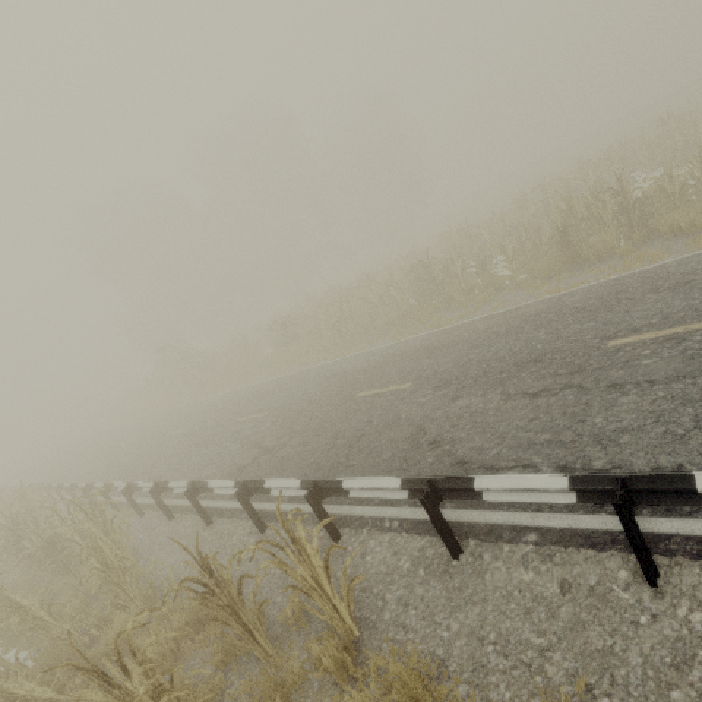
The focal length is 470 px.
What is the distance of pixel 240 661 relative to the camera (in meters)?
5.53

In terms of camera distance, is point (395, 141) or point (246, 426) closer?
point (246, 426)

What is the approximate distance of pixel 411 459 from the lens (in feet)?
23.8

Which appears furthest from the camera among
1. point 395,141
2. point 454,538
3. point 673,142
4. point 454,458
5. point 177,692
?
point 395,141

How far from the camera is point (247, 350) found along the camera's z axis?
25.7 meters

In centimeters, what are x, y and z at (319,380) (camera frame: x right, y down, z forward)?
(-97, 95, 1476)

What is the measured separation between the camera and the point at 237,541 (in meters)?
8.32

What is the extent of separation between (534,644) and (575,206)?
1178cm

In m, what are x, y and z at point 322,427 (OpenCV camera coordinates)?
(-0.63, 1.74, 10.59)

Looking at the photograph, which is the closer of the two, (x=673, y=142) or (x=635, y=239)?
(x=635, y=239)

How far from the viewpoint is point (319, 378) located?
15.2 meters

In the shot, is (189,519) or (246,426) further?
(246,426)

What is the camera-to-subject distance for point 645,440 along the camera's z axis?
4957mm

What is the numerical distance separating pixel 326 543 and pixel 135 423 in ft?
84.8

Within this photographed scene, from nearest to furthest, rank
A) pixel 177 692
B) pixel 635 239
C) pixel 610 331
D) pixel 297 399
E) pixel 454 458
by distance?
pixel 177 692 → pixel 454 458 → pixel 610 331 → pixel 635 239 → pixel 297 399

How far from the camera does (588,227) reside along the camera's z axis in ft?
42.1

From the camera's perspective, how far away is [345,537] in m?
6.63

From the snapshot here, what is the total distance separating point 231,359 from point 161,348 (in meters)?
6.58
